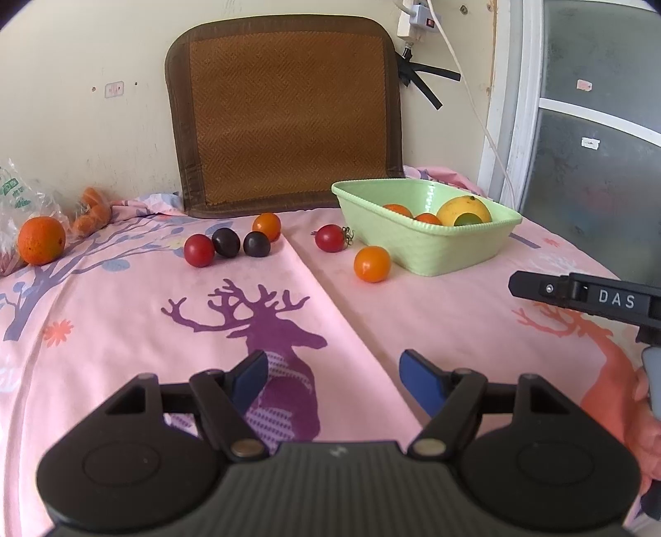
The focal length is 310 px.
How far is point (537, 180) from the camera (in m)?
0.53
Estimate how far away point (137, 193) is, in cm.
41.4
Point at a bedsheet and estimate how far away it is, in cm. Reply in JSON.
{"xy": [120, 308], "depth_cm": 19.8}
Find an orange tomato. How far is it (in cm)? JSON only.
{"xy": [370, 263], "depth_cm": 24.3}
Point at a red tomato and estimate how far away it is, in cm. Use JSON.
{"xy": [198, 248], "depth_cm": 25.0}
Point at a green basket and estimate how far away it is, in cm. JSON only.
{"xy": [425, 248], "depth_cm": 24.6}
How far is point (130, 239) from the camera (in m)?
0.32
